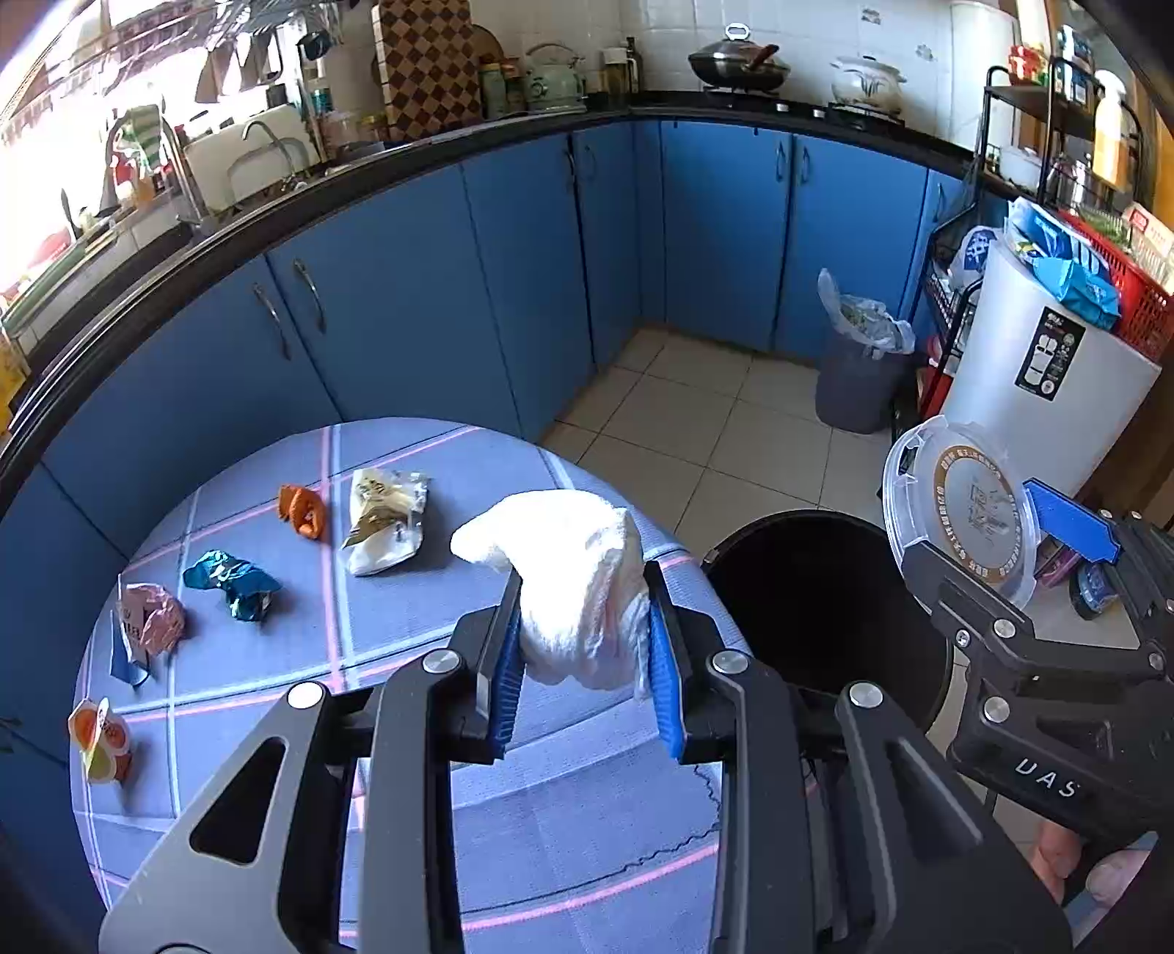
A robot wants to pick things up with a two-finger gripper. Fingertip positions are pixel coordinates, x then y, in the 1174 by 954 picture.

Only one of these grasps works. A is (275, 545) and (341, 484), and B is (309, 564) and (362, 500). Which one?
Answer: A

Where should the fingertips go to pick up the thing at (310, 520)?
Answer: [[274, 528], [338, 498]]

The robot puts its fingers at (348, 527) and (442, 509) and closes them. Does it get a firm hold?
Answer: Yes

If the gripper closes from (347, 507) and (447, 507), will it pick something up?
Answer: Yes

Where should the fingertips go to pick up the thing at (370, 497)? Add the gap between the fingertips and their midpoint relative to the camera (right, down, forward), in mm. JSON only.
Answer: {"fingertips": [[346, 519], [445, 508]], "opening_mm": 73, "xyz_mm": [-122, 26, 272]}

